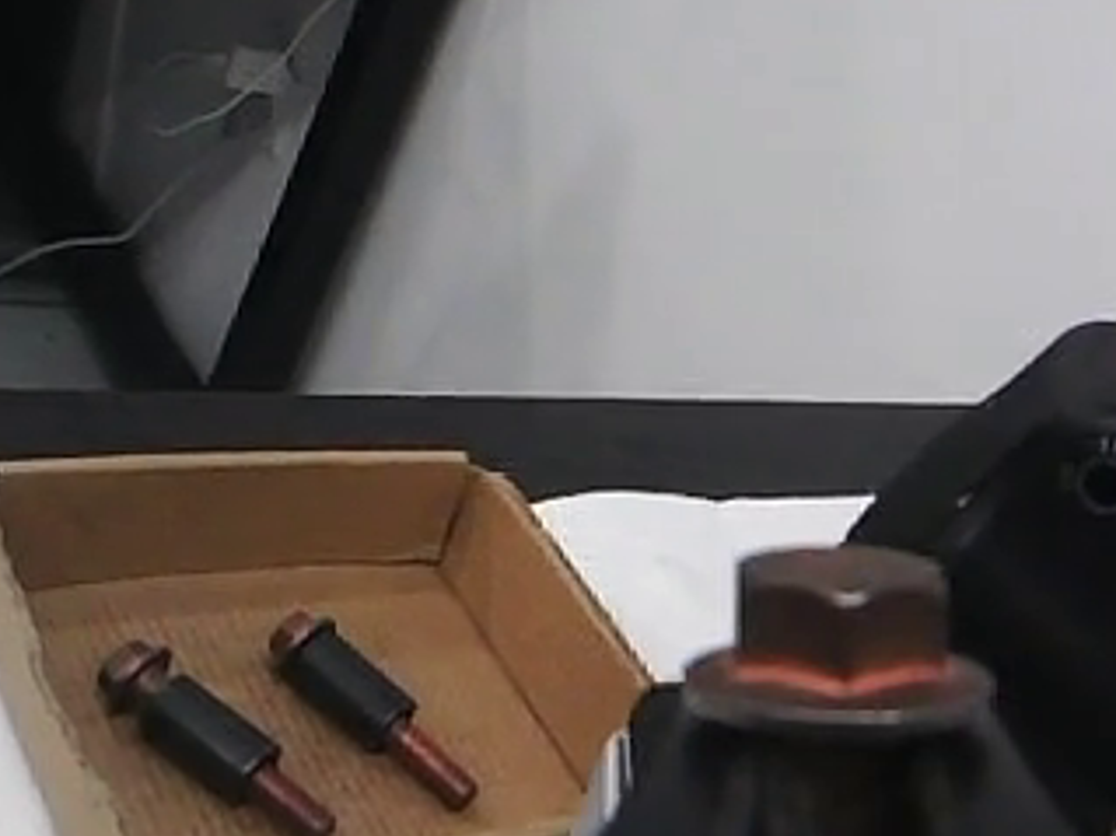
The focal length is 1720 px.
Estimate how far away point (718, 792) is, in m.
0.10
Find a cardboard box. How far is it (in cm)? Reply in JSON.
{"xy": [414, 550], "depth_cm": 56.6}
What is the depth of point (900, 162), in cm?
103.3
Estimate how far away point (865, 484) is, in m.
0.75
